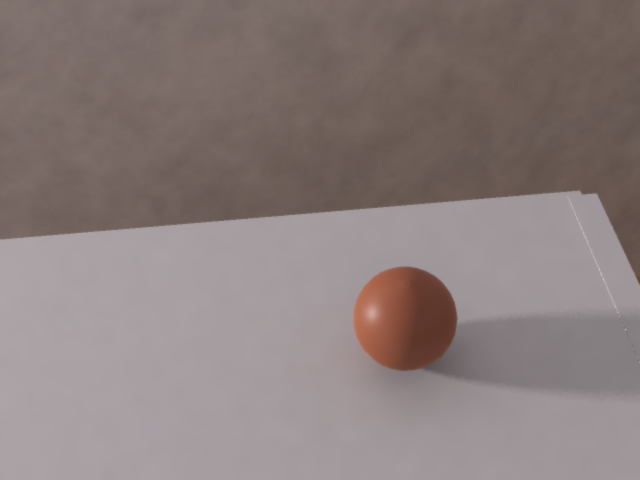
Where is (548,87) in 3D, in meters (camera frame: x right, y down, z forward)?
(0.258, -0.172, 1.019)

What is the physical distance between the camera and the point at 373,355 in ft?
1.195

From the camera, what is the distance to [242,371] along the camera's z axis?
15.02 inches

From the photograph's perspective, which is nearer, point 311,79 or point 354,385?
point 354,385

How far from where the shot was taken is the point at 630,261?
133.4 cm

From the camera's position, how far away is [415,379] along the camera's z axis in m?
0.377

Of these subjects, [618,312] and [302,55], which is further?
[302,55]

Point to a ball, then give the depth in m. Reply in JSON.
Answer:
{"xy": [405, 318], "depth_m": 0.351}

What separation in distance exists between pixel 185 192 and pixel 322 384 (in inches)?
23.13

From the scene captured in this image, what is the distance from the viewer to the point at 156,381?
0.379 metres

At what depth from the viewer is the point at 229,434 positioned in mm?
360

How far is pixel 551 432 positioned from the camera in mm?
359

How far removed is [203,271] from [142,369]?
0.195 ft

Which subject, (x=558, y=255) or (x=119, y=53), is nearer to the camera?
(x=558, y=255)

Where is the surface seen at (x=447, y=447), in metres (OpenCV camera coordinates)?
(0.050, 0.081, 0.355)

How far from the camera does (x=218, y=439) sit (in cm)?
35.9

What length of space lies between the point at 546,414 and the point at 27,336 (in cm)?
22.4
